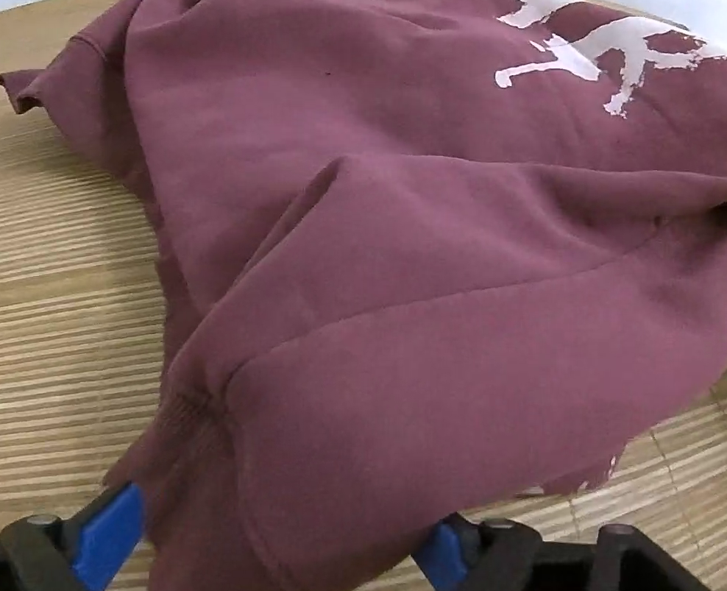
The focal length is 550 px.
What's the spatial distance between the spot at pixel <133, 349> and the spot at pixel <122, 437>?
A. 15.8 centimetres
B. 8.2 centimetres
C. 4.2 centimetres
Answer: C
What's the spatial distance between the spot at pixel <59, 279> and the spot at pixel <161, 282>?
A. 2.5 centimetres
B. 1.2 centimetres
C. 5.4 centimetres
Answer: C
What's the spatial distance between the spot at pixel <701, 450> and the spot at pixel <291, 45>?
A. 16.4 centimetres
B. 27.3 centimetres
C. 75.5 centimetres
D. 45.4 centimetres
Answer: B
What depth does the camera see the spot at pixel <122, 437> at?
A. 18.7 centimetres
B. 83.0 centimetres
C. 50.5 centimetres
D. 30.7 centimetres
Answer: A
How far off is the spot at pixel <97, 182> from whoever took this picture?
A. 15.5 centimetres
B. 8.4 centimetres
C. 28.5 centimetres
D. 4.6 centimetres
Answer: C
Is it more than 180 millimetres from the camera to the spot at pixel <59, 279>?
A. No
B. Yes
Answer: B
